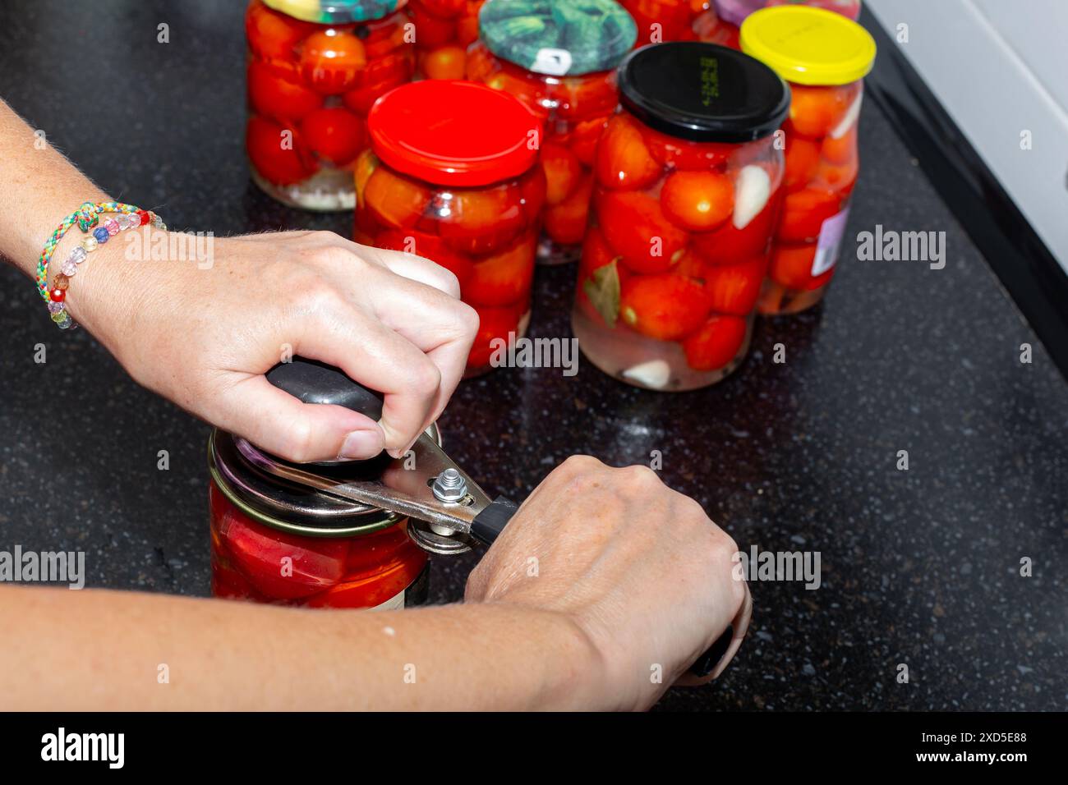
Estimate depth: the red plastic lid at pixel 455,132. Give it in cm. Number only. 93.7
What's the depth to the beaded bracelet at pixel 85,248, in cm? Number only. 81.0
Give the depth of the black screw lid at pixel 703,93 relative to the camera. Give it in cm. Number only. 93.5
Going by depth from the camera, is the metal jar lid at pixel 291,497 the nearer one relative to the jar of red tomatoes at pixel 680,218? Yes.
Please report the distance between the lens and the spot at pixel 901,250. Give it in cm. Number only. 110.4
